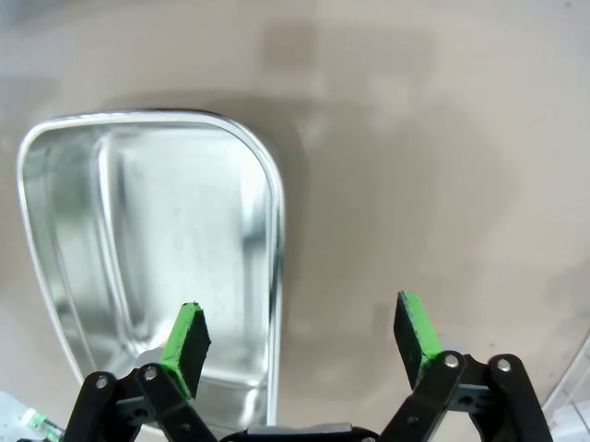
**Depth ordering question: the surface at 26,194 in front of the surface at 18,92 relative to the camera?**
yes

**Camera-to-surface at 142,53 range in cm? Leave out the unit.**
14.6

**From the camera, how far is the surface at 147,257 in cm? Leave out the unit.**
18.9

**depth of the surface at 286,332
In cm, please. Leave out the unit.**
19.7

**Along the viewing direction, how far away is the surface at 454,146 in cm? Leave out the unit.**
14.7

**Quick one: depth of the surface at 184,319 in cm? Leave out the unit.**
12.1

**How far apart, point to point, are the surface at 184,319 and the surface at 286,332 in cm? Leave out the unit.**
9.0

